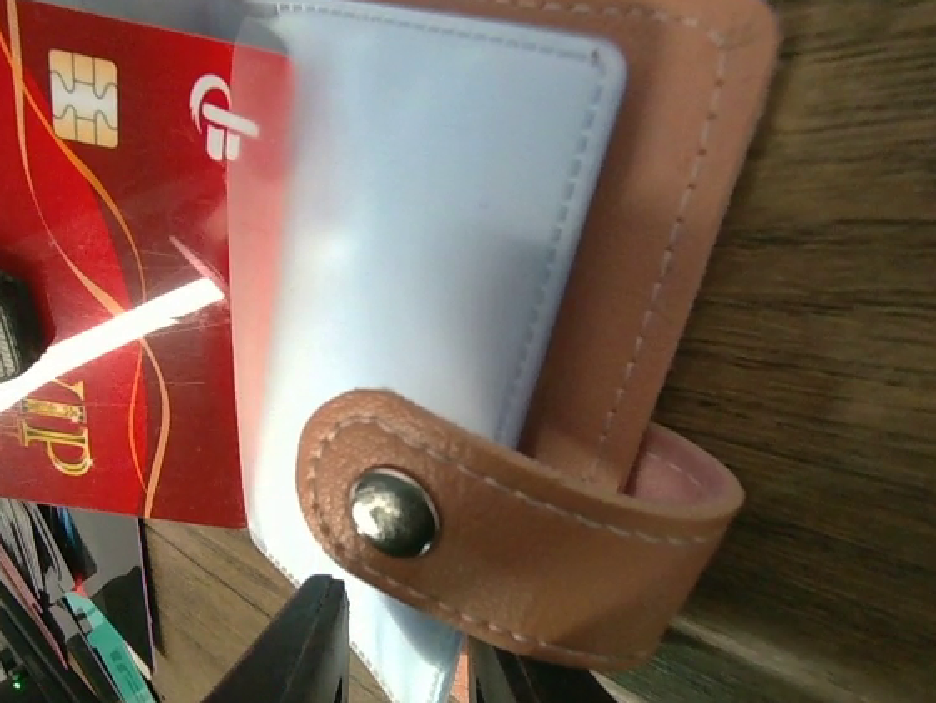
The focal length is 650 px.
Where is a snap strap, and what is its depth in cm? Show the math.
Position in the image: (534, 528)
Opposite edges: (301, 507), (710, 558)
Span in pixels = sqrt((710 - 301)**2 + (558 - 507)**2) = 412 px
True span ~ 4.0 cm
Distance from the camera = focal length * true span / span in pixels = 650 * 4.0 / 412 = 6.3 cm
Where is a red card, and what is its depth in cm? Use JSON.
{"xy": [85, 279], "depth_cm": 10.2}
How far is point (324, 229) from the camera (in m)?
0.084
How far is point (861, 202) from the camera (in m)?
0.053
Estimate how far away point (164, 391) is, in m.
0.112
